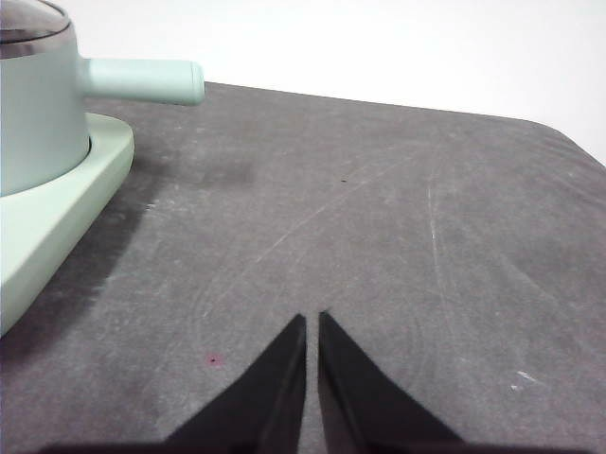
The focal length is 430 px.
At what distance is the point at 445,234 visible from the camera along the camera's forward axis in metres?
0.394

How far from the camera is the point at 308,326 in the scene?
0.915 ft

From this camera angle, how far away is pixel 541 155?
0.593 metres

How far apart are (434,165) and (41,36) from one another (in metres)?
0.409

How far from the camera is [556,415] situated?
0.808 feet

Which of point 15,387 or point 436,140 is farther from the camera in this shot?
point 436,140

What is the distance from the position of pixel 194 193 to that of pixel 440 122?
1.395 feet

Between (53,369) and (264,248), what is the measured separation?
16.2cm

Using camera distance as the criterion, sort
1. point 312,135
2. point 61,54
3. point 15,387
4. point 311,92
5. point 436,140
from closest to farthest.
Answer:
point 15,387
point 61,54
point 312,135
point 436,140
point 311,92

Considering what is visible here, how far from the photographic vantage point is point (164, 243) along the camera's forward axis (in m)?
0.331

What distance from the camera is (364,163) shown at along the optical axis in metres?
0.500

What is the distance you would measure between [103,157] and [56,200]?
0.064 m

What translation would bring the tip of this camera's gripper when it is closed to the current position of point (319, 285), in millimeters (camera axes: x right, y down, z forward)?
(6, 14, 191)

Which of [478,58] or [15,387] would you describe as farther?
[478,58]

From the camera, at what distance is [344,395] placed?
0.079 meters

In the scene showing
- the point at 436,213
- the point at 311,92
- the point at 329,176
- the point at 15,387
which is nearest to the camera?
the point at 15,387

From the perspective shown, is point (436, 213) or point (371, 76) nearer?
point (436, 213)

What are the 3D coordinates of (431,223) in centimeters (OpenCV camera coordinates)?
(11.5, -0.2, 40.5)

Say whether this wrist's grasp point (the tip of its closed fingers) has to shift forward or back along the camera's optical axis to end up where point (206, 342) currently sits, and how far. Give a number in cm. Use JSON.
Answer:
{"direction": "forward", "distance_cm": 13.5}

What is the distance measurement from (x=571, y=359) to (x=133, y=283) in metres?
0.298

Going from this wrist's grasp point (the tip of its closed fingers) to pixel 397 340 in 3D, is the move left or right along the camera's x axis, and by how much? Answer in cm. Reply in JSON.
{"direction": "right", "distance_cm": 5.6}

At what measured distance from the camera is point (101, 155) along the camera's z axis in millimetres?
319

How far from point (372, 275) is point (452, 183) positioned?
0.206m

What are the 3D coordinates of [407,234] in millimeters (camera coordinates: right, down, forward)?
(88, 8, 386)

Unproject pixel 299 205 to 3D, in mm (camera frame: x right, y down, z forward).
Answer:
(-10, -19, 403)

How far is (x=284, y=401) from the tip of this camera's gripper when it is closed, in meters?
0.043

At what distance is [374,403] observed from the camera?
76mm
